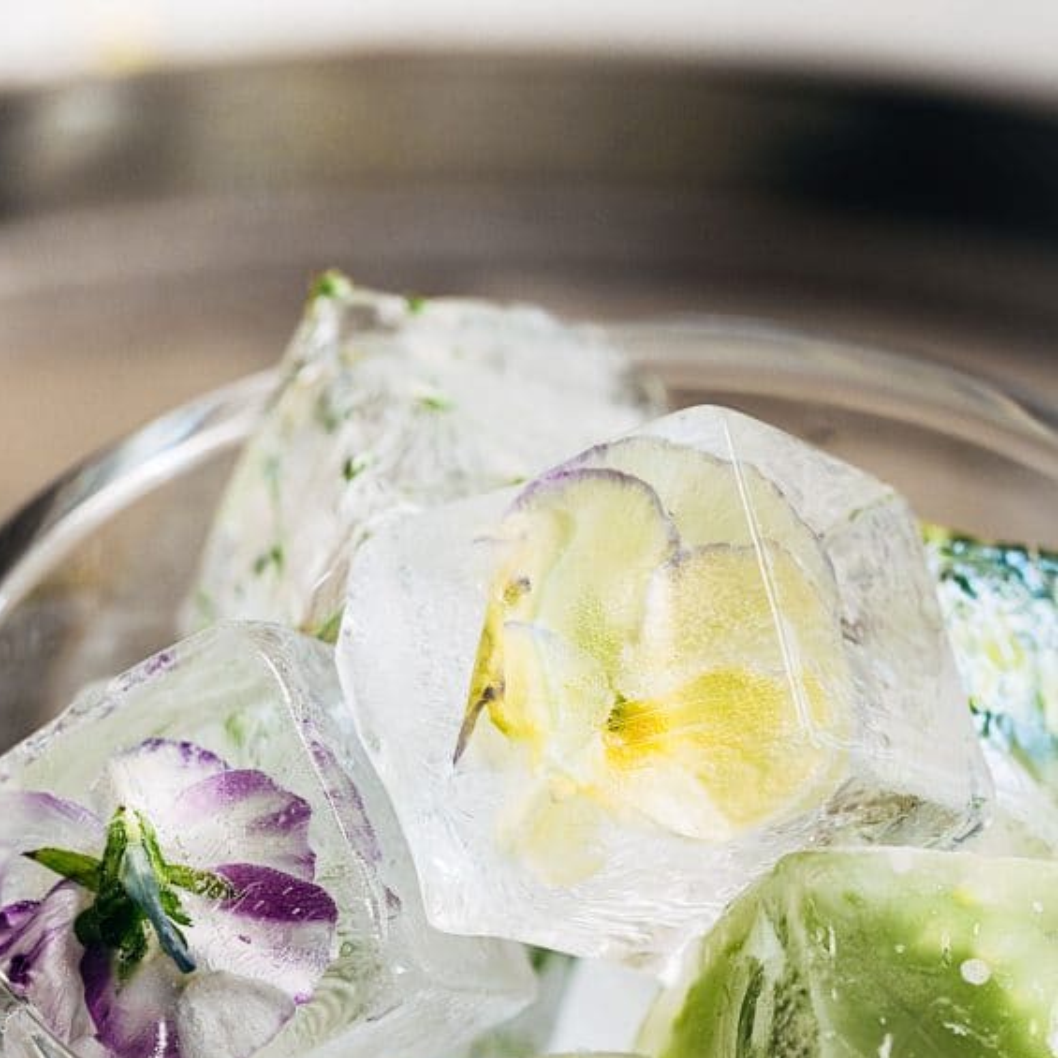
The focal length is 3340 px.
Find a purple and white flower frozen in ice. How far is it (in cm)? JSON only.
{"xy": [154, 911], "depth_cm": 24.1}
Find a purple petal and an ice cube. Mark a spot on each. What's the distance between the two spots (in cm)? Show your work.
Purple petal: pixel (212, 808), depth ≈ 24.8 cm
Ice cube: pixel (652, 684), depth ≈ 24.7 cm
Gap in the image plane ≈ 3.4 cm
Depth gap = 24.8 - 24.7 = 0.1 cm
Distance = √(gap in the image plane² + depth gap²) = √(3.4² + 0.1²) = 3.4 cm
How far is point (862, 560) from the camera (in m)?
0.266
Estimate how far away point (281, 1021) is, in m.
0.241
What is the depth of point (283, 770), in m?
0.251
